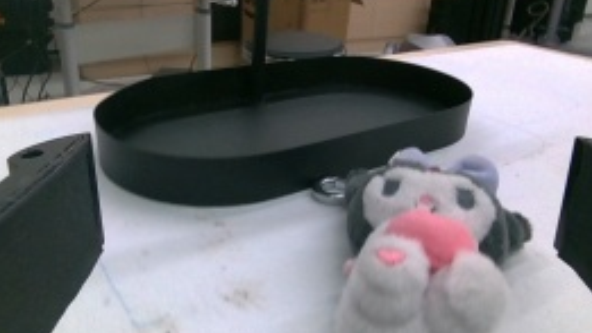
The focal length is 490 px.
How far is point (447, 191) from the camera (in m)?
0.188
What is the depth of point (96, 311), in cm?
18.8
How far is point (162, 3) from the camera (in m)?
2.735
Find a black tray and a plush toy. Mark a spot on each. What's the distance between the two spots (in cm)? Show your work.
Black tray: pixel (227, 134), depth ~ 35.3 cm
Plush toy: pixel (434, 232), depth ~ 15.6 cm
Offset across the image ~ 9.0 cm
Depth offset = 35.3 - 15.6 = 19.7 cm
Distance = sqrt(offset across the image**2 + depth offset**2) = sqrt(9.0**2 + 19.7**2) = 21.7 cm
